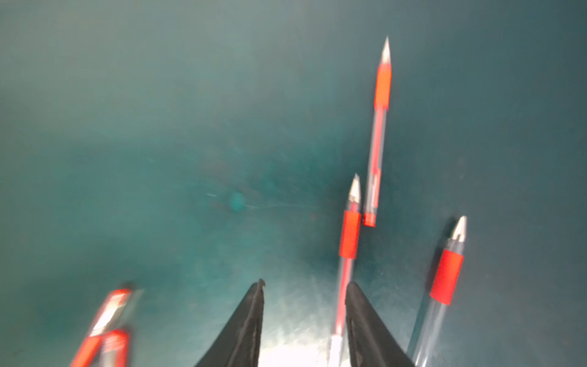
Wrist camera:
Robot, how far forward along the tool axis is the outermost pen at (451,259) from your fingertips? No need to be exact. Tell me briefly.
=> Approx. 4 centimetres.
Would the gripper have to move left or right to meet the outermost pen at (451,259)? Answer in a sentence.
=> That's right.
